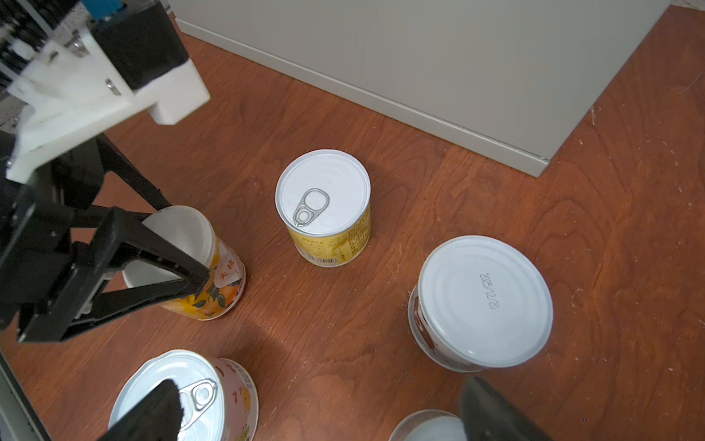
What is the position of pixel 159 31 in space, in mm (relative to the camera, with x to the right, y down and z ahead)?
(-82, -75, 118)

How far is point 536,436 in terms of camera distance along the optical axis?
71 millimetres

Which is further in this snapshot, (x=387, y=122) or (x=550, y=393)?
(x=387, y=122)

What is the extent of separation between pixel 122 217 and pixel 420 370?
21.6 centimetres

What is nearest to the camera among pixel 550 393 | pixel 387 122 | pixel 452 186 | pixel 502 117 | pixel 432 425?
pixel 432 425

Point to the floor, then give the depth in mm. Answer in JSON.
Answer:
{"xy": [557, 240], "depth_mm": 271}

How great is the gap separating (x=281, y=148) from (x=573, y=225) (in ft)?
0.934

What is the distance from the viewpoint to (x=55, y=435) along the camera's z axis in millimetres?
217

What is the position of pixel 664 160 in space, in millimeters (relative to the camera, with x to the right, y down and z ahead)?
(273, -49, 299)

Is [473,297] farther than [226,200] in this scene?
No

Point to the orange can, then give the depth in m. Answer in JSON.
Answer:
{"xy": [222, 286], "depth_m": 0.224}

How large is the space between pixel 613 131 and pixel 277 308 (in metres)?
0.353

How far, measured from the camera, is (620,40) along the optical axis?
194 mm

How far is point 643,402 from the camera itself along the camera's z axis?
219 millimetres

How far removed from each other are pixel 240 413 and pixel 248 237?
0.145 meters

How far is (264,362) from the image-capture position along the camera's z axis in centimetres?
23.7

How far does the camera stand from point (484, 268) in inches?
7.88

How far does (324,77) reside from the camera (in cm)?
35.4

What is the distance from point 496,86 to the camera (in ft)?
0.831
